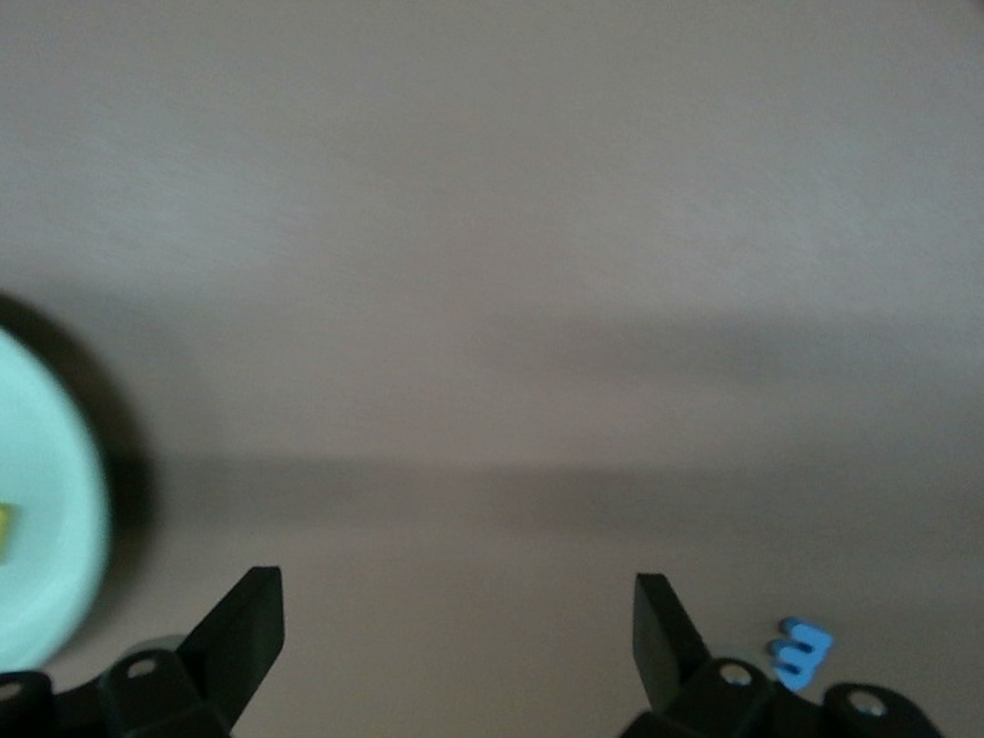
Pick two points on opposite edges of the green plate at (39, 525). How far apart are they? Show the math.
True size ≈ 12.3 cm
Edges: (54, 378), (54, 651)
Apparent size = 651 − 378 = 273 px
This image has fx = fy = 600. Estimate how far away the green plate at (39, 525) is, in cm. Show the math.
Distance from the camera = focal length × true size ÷ apparent size = 600 × 12.3 ÷ 273 = 27.0 cm
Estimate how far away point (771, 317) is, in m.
0.292
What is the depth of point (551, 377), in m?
0.289
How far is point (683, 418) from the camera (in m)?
0.297
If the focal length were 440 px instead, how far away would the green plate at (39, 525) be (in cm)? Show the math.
Distance from the camera = focal length × true size ÷ apparent size = 440 × 12.3 ÷ 273 = 19.8 cm
